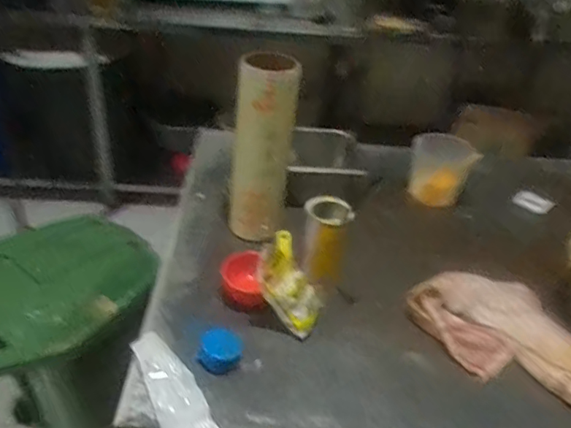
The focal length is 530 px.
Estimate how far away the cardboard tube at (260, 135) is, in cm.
87.1
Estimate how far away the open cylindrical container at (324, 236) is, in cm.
82.1
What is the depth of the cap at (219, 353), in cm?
72.5
